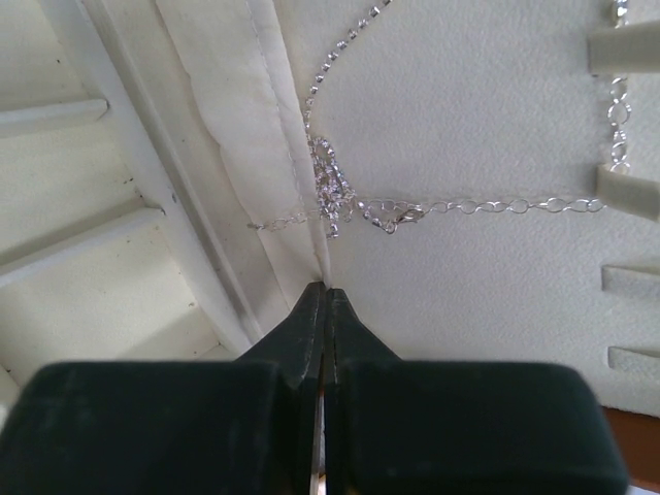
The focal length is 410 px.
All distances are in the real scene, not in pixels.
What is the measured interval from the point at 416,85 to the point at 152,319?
0.159 m

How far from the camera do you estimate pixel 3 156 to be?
0.152 meters

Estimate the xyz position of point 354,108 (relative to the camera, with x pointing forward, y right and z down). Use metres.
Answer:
(0.108, 0.006, -0.037)

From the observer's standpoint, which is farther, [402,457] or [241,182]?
[241,182]

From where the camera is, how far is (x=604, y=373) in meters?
0.115

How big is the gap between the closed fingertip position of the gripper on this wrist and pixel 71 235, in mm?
111

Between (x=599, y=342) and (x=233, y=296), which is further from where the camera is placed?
(x=233, y=296)

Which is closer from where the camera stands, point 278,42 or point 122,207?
point 278,42

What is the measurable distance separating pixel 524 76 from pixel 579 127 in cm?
1.5

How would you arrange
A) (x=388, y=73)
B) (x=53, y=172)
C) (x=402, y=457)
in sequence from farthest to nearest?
(x=53, y=172), (x=388, y=73), (x=402, y=457)

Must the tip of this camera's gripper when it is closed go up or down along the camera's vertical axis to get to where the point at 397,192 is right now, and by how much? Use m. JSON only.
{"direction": "up", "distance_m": 0.034}

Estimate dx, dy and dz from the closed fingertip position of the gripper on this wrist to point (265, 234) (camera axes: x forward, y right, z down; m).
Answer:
(0.003, -0.022, -0.023)

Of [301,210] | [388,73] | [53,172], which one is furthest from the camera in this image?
[53,172]

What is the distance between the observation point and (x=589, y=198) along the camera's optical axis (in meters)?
0.089

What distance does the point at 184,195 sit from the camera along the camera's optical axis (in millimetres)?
144

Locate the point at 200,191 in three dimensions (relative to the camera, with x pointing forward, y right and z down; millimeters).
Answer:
(145, -47, -20)

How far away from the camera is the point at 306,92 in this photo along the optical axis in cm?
11.3

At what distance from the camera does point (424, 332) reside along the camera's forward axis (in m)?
0.145

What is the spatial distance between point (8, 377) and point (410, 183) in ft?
0.563

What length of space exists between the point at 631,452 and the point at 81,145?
0.708ft

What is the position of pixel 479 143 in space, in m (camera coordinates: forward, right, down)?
(0.096, 0.035, -0.025)

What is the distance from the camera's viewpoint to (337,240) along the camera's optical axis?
0.136 meters

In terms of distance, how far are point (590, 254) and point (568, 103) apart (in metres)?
0.036

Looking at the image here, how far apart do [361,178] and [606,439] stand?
0.096 meters

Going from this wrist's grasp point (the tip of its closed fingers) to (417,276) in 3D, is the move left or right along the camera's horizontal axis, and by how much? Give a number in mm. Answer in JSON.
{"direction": "right", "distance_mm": 30}

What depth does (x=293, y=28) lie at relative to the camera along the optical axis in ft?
0.342

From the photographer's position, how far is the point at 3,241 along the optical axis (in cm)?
15.5
